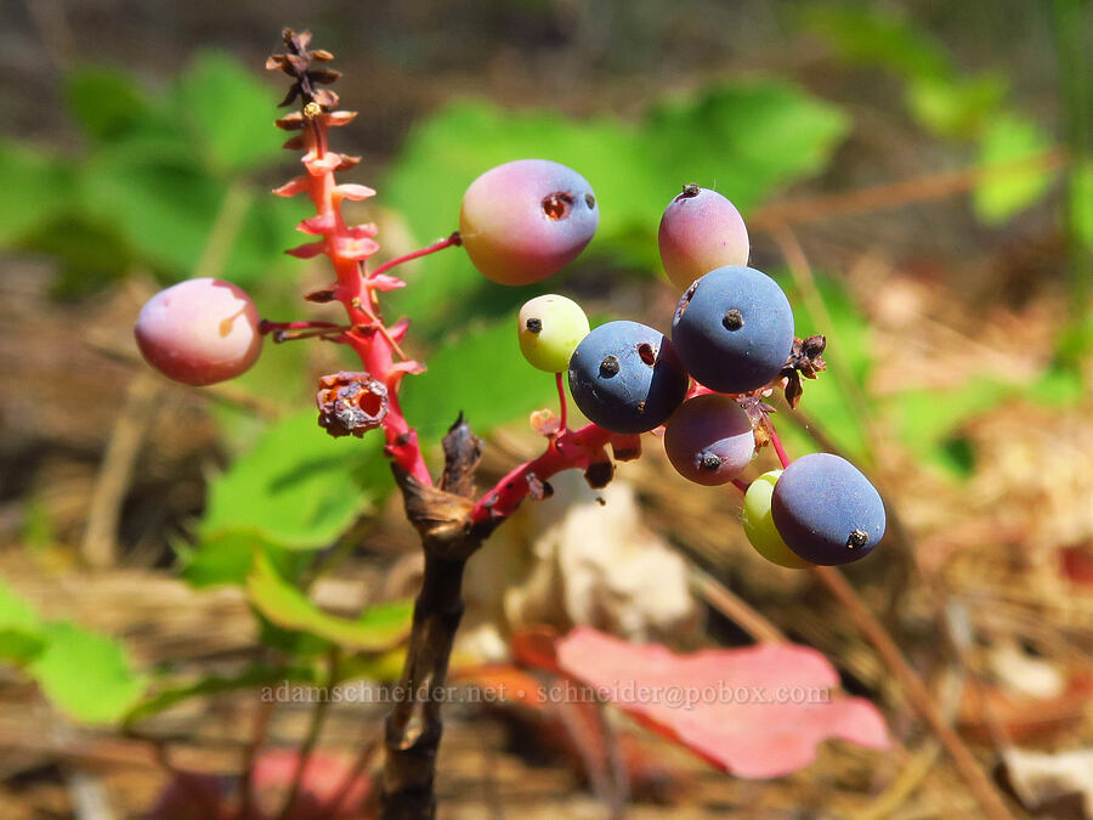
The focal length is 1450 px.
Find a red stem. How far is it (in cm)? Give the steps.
Pixel: (361, 300)
Opposite edges: (310, 122), (423, 482)
Apparent size = sqrt((423 - 310)**2 + (482 - 122)**2) = 377 px
True size ~ 2.6 cm
Distance = focal length * true size / apparent size = 1450 * 2.6 / 377 = 10.0 cm
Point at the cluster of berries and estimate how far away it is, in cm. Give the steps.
Pixel: (609, 354)
Opposite edges: (159, 293), (876, 493)
Apparent size = sqrt((876 - 159)**2 + (493 - 293)**2) = 744 px
True size ~ 4.7 cm
Distance = focal length * true size / apparent size = 1450 * 4.7 / 744 = 9.2 cm
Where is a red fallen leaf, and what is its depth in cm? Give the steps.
Pixel: (726, 700)
Opposite edges: (559, 661), (887, 736)
Apparent size = sqrt((887 - 559)**2 + (736 - 661)**2) = 336 px
True size ~ 3.1 cm
Distance = focal length * true size / apparent size = 1450 * 3.1 / 336 = 13.4 cm
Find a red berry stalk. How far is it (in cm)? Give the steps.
Pixel: (346, 253)
Opposite edges: (288, 30), (415, 479)
Apparent size = sqrt((415 - 288)**2 + (479 - 30)**2) = 467 px
True size ~ 3.3 cm
Distance = focal length * true size / apparent size = 1450 * 3.3 / 467 = 10.2 cm
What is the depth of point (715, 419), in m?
0.09
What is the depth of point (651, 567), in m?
0.16
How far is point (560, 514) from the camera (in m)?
0.16
